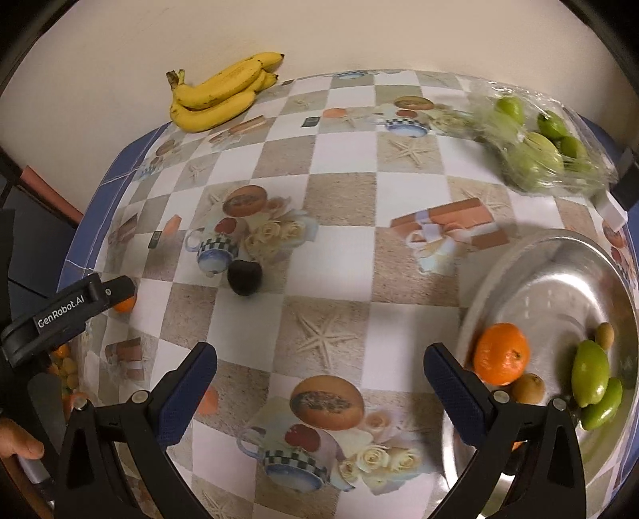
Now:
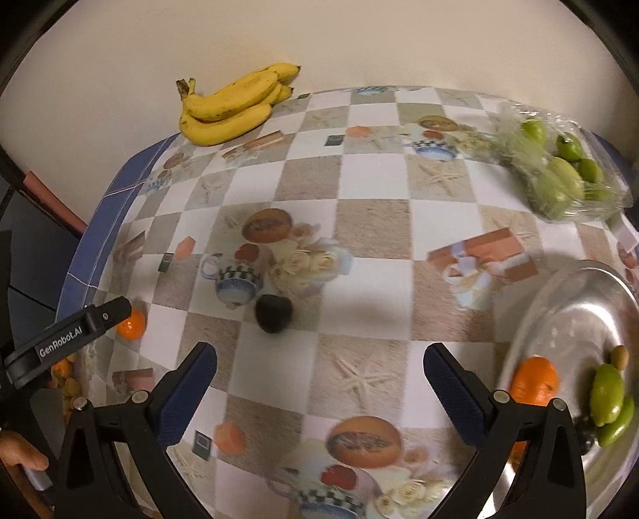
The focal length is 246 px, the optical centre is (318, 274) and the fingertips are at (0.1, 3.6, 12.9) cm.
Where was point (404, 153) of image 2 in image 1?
[376, 131]
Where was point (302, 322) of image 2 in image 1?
[271, 286]
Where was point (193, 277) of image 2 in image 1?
[178, 251]
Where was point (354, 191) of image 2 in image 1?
[325, 167]
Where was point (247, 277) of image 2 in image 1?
[224, 247]
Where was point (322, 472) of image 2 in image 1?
[287, 432]
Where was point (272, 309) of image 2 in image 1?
[244, 274]
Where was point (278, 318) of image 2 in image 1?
[249, 282]
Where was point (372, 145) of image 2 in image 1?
[346, 124]
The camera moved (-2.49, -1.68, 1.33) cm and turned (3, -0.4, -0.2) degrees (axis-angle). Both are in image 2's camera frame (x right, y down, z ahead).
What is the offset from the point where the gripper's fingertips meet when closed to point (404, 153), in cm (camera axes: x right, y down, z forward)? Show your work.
Match in image 1: (376, 131)
Lens distortion: too large to triangulate
Depth by eye ≈ 22.3 cm
Right of the camera ≈ 9.0 cm
Down from the camera ≈ -12.6 cm
Offset = (right, down, depth) - fingertips = (9.0, -12.6, 22.3) - (0.1, 3.6, 12.9) = (8.9, -16.2, 9.4) cm
Would the fingertips close on that exact spot? no
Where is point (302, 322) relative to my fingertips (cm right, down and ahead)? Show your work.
Match in image 1: (271, 286)
Lens distortion: small
Corrected for the turn = (271, 286) rotated by (-3, 0.4, 0.2) degrees = (273, 299)
Parallax in x = 273 - 302 = -29 px
Pixels from centre = 273 - 318 = -45 px
Depth = (focal length · move right - pixels from centre · move ahead) / parallax = (246 · (-2.49) - (-45) · 1.33) / (-29) = (-612.54 - (-59.85)) / (-29) = -552.69 / (-29) = 19.1 cm
Right of the camera = (x - centre x) · depth / focal length = (302 - 318) · 19.1 / 246 = -1.2 cm
Down from the camera = (y - centre y) · depth / focal length = (322 - 274) · 19.1 / 246 = 3.7 cm
Offset = (right, down, depth) - fingertips = (-1.2, 3.7, 19.1) - (0.1, 3.6, 12.9) = (-1.3, 0.1, 6.2) cm
Would the fingertips close on that exact spot? no
